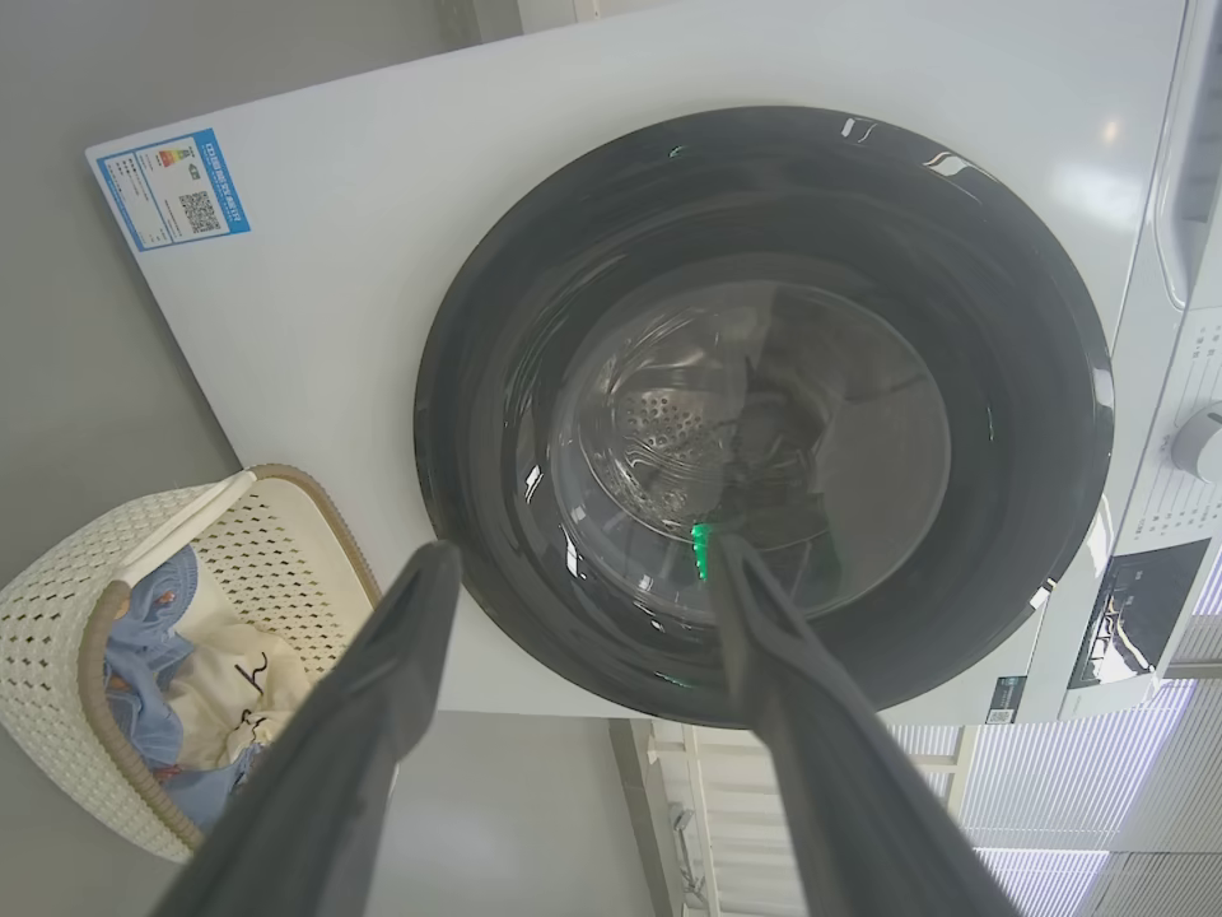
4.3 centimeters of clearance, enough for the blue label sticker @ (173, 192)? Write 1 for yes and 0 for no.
0
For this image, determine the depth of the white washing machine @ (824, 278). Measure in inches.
15.1
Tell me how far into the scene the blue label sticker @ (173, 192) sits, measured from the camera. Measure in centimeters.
41.3
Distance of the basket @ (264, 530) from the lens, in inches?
19.7
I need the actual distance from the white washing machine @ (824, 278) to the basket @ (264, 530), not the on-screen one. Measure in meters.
0.453
